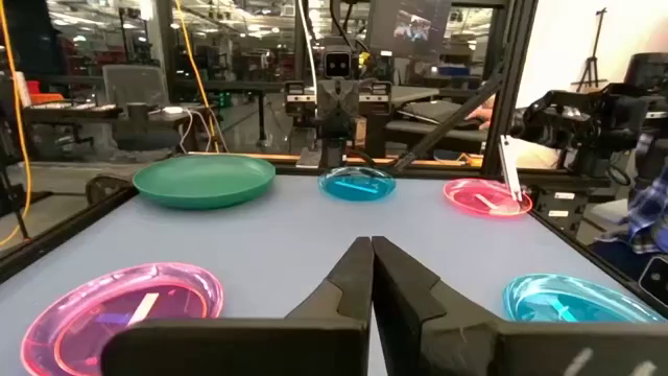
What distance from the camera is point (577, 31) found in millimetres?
2956

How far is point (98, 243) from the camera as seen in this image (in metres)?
0.455

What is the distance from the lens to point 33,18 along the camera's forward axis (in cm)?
297.7

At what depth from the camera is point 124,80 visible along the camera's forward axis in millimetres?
2608

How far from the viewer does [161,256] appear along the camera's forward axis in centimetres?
43.3

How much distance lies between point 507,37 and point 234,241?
659 mm

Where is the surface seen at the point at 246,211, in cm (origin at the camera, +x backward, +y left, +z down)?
(-56.0, 14.9, 3.3)

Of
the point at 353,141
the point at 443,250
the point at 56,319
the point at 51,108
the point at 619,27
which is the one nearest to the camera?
the point at 56,319

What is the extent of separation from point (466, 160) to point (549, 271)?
0.479 m

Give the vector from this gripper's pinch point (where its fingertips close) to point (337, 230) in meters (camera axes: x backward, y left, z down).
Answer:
(-0.406, 0.009, 0.039)

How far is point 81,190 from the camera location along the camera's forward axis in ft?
8.888

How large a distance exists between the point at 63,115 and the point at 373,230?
194.8 cm

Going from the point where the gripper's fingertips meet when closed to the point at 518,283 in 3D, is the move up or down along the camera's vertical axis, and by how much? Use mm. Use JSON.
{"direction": "down", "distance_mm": 86}

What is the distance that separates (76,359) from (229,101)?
353.1cm

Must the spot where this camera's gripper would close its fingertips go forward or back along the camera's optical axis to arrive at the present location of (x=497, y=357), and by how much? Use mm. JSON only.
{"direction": "back", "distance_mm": 72}

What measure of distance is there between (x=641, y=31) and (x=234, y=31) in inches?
138.45

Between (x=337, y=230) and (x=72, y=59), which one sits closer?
(x=337, y=230)

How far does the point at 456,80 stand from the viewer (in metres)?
3.341

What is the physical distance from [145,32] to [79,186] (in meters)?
1.660

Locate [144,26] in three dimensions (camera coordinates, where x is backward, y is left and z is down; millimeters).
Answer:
(-3325, 1914, -1642)

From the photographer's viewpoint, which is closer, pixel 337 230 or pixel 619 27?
pixel 337 230

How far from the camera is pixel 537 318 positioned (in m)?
0.346

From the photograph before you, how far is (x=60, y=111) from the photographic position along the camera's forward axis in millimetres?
1714

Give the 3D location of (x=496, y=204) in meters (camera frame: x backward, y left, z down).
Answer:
(-0.635, -0.300, 0.023)

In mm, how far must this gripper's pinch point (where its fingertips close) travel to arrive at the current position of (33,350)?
340

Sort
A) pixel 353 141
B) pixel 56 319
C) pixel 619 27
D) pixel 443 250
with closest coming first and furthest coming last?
pixel 56 319, pixel 443 250, pixel 353 141, pixel 619 27

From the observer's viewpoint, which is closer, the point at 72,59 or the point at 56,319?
the point at 56,319
